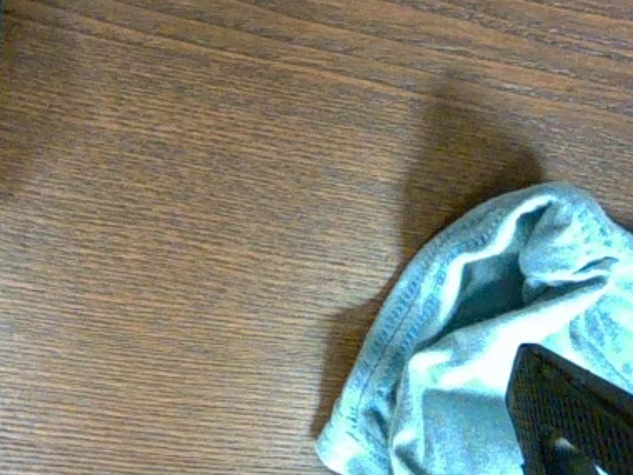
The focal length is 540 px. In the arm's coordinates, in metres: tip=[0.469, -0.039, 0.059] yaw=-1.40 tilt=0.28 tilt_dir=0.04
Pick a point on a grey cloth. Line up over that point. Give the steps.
Grey cloth: pixel (533, 274)
Where the gripper would land: (241, 255)
Offset right in the picture ≈ 0.081 m
Offset up in the picture ≈ -0.001 m
Picture right, in the arm's axes = (cos(yaw), sin(yaw)) = (cos(-1.40), sin(-1.40)) = (0.170, -0.985)
Picture up, in the arm's axes = (-sin(yaw), cos(yaw)) = (0.985, 0.170)
Move = offset right · picture right + offset up · picture up = 0.081 · (0.170, -0.985) + (-0.001) · (0.985, 0.170) = (0.013, -0.080) m
New position = tip + move = (0.469, -0.039) + (0.013, -0.080) = (0.482, -0.119) m
Length of the move = √(0.013² + (-0.080)²) = 0.081 m
Lined up before moving (within 0.02 m)? 0.081 ≥ 0.02, so no
